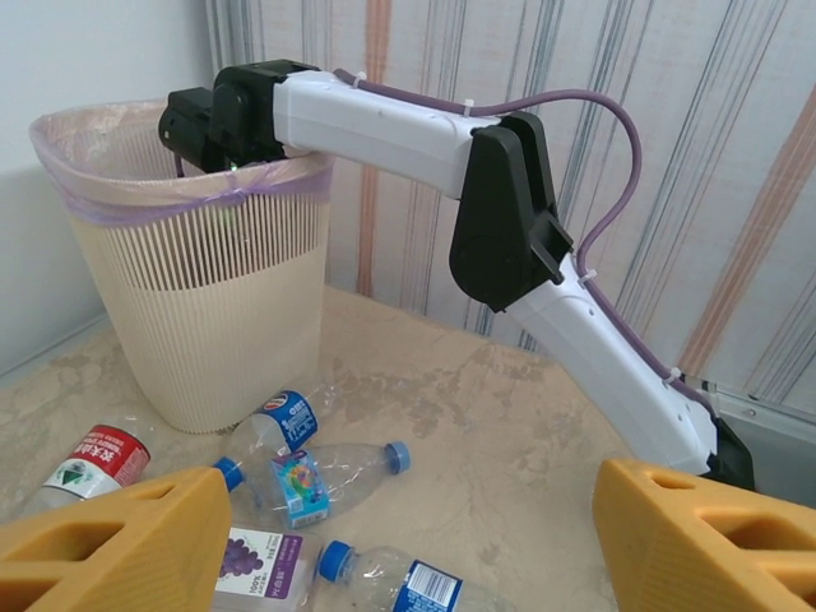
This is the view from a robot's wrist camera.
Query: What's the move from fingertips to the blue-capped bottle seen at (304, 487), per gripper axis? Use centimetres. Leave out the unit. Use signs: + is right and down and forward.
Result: (-9.2, 27.5, 26.0)
